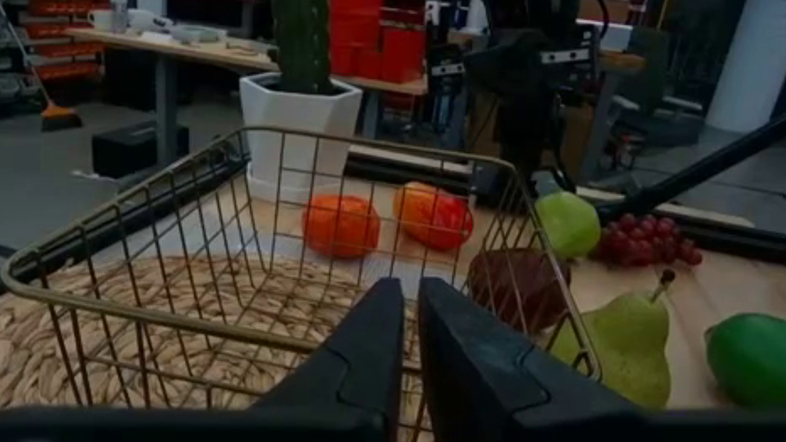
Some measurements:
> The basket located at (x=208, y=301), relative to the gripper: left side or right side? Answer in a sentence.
The basket located at (x=208, y=301) is positioned to the gripper's left.
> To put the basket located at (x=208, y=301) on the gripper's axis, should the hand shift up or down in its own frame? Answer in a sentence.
In the gripper's own frame, the vertical direction toward the basket located at (x=208, y=301) is down.
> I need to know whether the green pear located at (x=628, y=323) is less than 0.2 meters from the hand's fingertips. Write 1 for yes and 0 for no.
0
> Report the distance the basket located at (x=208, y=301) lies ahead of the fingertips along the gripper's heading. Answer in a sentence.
The forward offset of the basket located at (x=208, y=301) from the gripper's fingertips along the approach axis is 0.278 meters.
